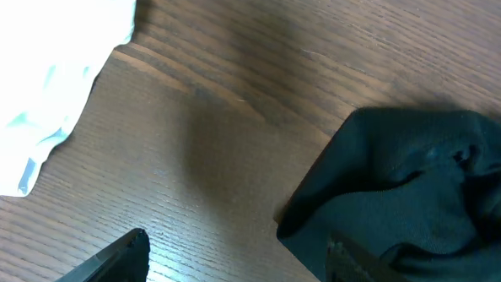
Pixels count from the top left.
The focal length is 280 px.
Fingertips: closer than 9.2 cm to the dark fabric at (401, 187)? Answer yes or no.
No.
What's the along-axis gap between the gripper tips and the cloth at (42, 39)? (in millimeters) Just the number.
116
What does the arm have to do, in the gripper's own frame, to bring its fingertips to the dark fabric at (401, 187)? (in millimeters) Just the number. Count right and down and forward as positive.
(130, 48, 104)
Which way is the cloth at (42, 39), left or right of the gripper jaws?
left
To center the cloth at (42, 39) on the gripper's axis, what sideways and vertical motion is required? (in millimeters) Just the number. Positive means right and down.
(-122, -57)
